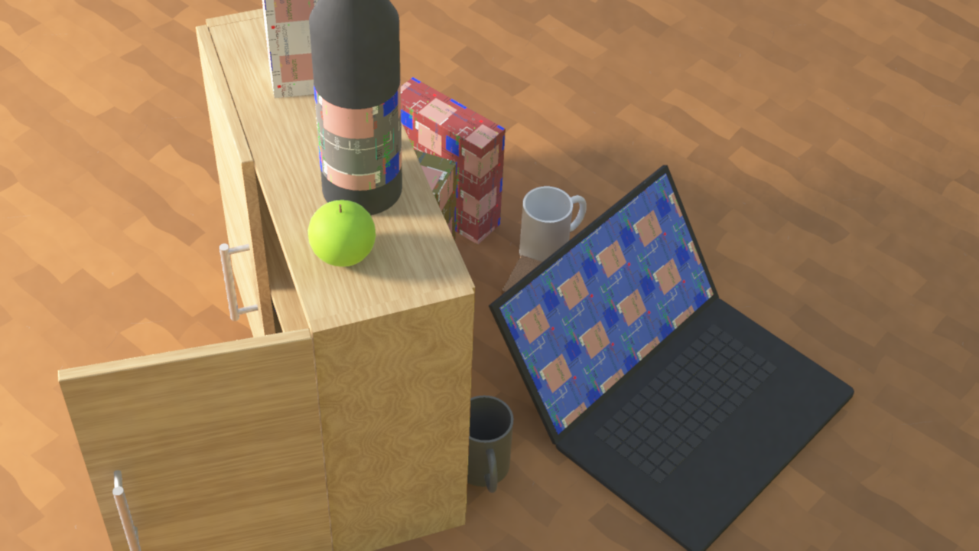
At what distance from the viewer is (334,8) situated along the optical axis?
1.36 meters

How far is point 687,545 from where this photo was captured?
5.909ft

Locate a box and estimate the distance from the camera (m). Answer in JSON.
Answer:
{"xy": [462, 145], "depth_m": 2.012}

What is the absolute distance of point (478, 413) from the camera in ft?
6.09

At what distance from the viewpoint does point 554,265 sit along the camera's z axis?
187.0 cm

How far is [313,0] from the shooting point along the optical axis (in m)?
1.57

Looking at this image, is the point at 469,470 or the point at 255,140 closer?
the point at 255,140

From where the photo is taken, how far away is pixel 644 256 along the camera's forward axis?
197.1 centimetres

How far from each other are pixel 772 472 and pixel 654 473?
0.512 ft

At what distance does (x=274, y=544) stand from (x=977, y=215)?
1199mm

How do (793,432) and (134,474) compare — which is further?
(793,432)

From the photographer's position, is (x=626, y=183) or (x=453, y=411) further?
(x=626, y=183)

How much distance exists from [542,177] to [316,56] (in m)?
0.87

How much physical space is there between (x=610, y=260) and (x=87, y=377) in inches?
30.71

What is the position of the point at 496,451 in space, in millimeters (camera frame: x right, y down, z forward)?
(9, 222, 1807)

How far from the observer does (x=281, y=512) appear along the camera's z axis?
1.66m

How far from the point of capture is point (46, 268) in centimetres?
207.9

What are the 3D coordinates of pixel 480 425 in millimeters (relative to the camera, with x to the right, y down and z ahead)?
(-12, 195, 1876)
